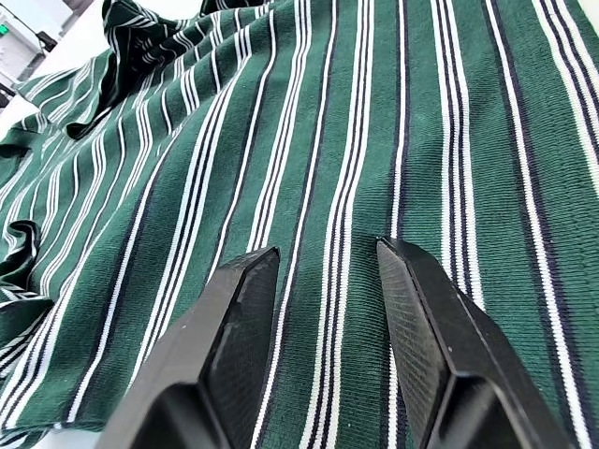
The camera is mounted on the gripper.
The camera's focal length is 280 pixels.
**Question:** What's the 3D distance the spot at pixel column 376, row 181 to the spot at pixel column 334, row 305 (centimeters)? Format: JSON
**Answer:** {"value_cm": 5.3}

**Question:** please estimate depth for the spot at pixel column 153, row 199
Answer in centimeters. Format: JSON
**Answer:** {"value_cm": 15.0}

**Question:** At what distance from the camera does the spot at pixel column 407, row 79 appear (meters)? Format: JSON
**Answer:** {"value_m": 0.137}

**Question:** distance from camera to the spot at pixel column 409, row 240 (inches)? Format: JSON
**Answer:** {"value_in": 4.1}

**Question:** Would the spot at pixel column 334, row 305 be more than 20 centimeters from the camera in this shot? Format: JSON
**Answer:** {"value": false}

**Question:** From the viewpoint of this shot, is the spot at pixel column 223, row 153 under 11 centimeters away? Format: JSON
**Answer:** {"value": false}

